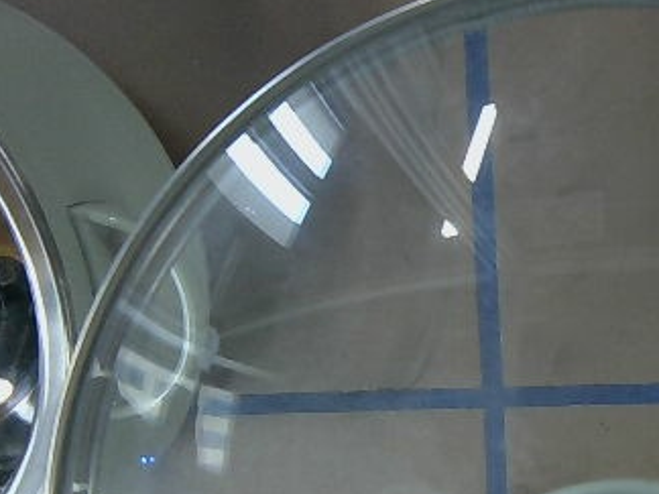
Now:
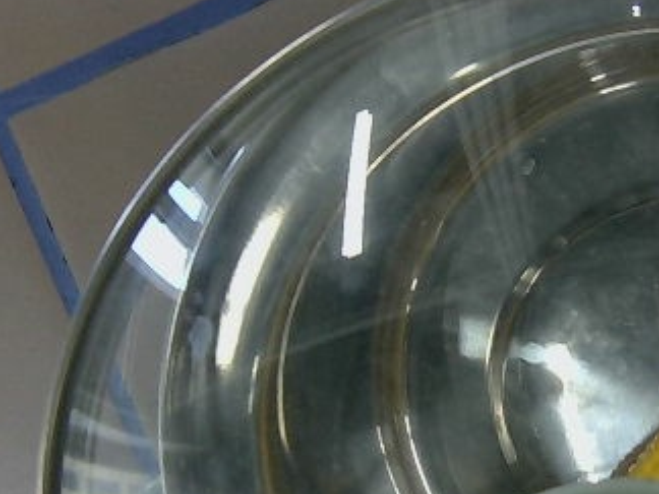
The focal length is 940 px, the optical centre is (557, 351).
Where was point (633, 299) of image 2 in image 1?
out of view
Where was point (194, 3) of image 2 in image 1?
out of view
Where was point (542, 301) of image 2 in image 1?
out of view
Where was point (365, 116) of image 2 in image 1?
out of view
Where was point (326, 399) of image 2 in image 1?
out of view
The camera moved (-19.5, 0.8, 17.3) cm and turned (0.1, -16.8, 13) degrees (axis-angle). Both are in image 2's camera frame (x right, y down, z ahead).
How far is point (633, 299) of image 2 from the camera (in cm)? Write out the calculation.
In image 1: out of view, so can't triangulate
Estimated depth ≈ 28.4 cm
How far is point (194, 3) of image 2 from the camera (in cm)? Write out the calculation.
In image 1: out of view, so can't triangulate
Estimated depth ≈ 33.6 cm
